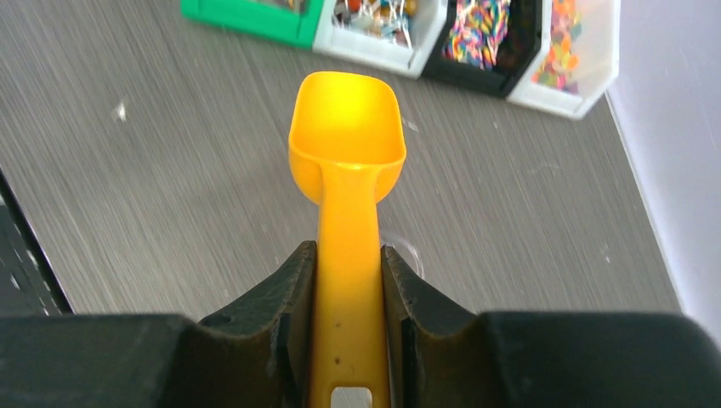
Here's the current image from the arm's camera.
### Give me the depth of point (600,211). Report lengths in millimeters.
Maybe 524 mm.

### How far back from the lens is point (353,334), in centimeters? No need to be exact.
11 cm or so.

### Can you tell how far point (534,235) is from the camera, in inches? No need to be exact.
I'd say 19 in.

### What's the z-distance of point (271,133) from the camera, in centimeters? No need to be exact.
38 cm.

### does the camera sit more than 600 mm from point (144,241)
no

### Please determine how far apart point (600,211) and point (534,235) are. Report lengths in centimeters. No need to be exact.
Approximately 13 cm.

